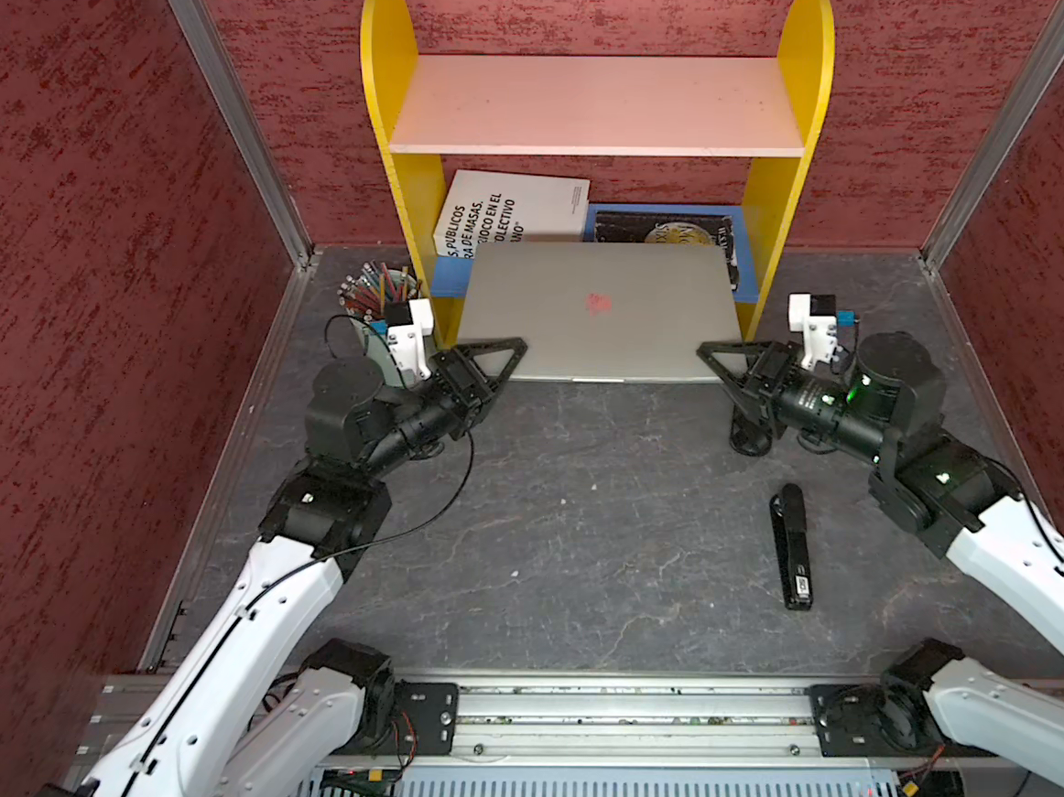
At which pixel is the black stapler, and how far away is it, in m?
(798, 586), 0.821 m
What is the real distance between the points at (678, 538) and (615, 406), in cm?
22.3
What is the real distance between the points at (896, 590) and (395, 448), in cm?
66.6
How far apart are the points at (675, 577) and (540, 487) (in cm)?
22.0
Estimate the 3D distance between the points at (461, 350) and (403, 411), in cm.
8.1
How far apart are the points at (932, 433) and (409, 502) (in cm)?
67.2
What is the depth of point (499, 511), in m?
0.91
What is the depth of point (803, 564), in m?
0.84
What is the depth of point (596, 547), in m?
0.89
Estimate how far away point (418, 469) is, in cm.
95.6
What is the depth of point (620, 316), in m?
0.73
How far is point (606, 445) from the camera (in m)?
0.98
